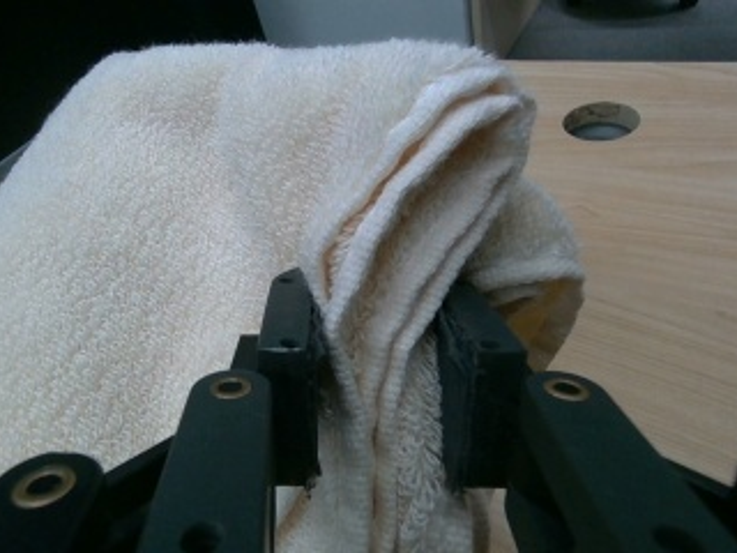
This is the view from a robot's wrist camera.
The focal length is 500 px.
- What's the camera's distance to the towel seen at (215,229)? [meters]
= 0.104
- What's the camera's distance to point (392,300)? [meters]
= 0.079
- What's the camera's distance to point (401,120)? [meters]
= 0.078
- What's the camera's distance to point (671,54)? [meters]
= 1.404
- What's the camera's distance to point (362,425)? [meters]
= 0.079
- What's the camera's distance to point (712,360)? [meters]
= 0.242
